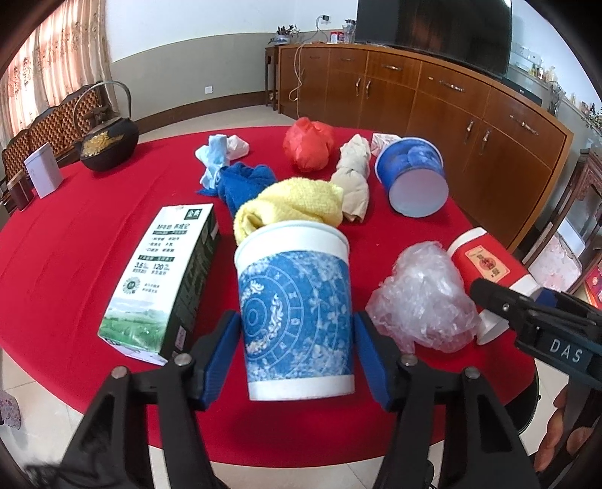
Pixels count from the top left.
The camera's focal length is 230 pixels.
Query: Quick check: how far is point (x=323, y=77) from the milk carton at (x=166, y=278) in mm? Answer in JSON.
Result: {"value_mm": 1809}
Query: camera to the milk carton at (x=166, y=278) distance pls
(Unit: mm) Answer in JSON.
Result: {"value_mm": 131}
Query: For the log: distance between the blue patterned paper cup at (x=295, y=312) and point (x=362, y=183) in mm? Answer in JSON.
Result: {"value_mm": 180}
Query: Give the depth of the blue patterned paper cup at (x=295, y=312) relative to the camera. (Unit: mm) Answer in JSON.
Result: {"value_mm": 96}
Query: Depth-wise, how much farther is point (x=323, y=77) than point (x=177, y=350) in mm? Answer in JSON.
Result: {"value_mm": 1194}
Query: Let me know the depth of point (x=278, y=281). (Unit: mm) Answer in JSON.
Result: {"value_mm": 103}
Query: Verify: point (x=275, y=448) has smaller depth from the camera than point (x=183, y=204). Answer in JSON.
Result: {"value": true}
